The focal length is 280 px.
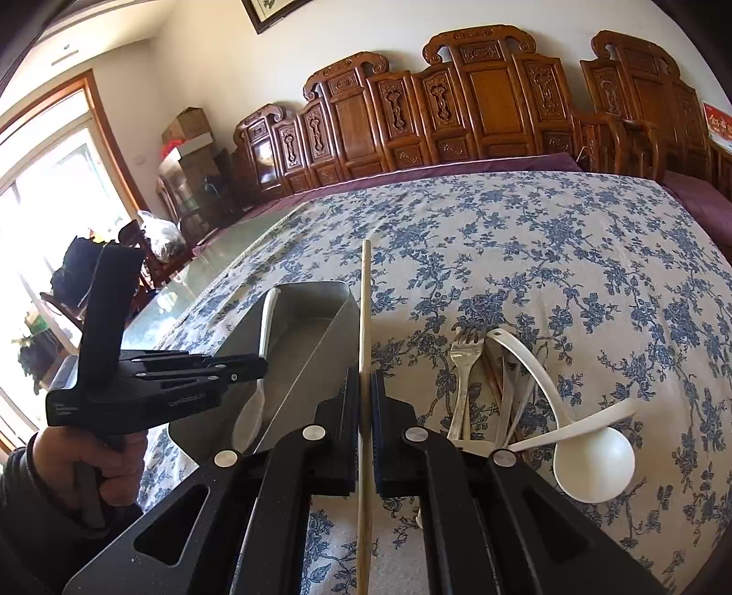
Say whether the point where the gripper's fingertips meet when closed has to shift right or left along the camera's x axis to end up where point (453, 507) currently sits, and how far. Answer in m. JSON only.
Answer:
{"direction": "right", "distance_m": 0.019}

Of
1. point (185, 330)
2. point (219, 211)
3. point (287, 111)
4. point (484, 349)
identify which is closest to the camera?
point (484, 349)

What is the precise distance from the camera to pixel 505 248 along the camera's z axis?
1.012 feet

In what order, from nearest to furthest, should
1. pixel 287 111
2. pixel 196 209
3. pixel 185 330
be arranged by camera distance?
1. pixel 185 330
2. pixel 287 111
3. pixel 196 209

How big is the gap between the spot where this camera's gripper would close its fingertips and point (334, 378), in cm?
10.7

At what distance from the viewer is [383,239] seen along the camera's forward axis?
437 mm

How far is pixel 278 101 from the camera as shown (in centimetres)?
132.8

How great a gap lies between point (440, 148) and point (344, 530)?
132.7cm

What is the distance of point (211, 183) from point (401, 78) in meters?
1.35

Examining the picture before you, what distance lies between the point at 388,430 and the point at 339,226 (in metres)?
0.51

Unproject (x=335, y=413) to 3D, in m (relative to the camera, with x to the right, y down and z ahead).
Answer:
(-0.010, 0.036, 0.092)

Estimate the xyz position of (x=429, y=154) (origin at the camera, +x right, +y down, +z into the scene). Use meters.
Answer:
(0.297, -0.705, 1.127)

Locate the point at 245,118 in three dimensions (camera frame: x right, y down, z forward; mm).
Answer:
(-796, -1278, 1455)

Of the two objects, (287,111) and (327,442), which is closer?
(327,442)

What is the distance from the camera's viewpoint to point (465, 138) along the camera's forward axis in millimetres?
1008

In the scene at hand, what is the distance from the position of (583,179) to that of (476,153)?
0.74 m

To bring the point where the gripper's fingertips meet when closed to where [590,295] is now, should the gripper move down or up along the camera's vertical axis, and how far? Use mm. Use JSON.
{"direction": "up", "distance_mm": 50}

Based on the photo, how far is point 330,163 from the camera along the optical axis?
1.39 m

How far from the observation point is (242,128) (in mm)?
1519

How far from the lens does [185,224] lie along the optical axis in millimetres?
1509

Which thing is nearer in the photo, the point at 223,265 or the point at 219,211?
the point at 223,265

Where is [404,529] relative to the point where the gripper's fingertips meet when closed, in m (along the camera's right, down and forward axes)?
(0.024, 0.101, 0.006)

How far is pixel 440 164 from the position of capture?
1.12 m

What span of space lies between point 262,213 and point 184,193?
2.486 ft

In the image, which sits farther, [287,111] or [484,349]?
[287,111]

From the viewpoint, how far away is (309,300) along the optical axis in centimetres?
31.3
